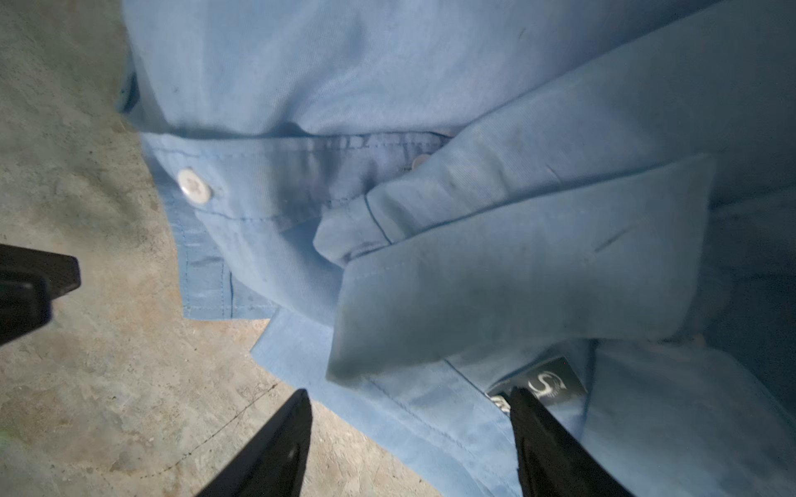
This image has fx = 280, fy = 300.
(1) In the image, to point at the fabric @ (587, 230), up or down for the end effector?
Solution: up
(2) Along the approach axis only, how far from the fingertips to the fabric (centimetres)?
Solution: 1.5 cm
(3) Find the left/right offset of the fabric relative to the tips of the gripper. Report lengths in centimetres.
Solution: 5.5 cm right
